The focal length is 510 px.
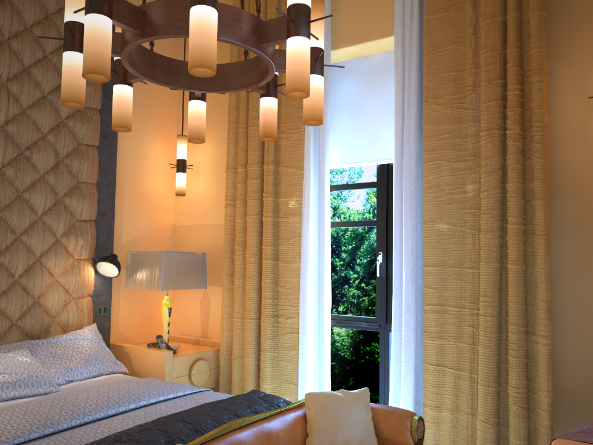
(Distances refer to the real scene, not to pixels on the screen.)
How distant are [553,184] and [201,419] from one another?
2399 mm

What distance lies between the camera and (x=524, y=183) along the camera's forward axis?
302 centimetres

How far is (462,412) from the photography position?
3.15 meters

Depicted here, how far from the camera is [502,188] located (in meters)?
3.06

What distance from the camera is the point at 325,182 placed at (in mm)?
3830

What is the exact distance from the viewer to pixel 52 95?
3.72 meters

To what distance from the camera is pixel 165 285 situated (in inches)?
153

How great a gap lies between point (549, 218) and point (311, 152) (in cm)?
169

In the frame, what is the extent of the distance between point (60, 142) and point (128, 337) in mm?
1678

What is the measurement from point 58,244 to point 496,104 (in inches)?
123

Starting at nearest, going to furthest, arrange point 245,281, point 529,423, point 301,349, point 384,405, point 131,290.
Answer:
point 384,405 → point 529,423 → point 301,349 → point 245,281 → point 131,290

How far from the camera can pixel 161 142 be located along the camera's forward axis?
4.70 metres

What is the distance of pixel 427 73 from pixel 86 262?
9.28 ft

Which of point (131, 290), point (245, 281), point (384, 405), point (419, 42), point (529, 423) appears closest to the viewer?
point (384, 405)

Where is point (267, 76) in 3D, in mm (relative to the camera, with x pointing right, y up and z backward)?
(-122, 665, -2183)

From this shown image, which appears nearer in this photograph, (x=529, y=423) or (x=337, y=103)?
(x=529, y=423)

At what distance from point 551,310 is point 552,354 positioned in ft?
1.05

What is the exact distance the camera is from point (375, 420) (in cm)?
265

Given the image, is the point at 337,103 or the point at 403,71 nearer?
the point at 403,71

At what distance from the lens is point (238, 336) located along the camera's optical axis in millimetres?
4035

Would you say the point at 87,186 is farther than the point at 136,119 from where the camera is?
No

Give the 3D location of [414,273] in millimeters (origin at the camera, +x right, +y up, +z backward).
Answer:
(770, -264, -3354)

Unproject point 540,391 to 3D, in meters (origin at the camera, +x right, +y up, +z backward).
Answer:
(1.37, -0.89, -2.88)
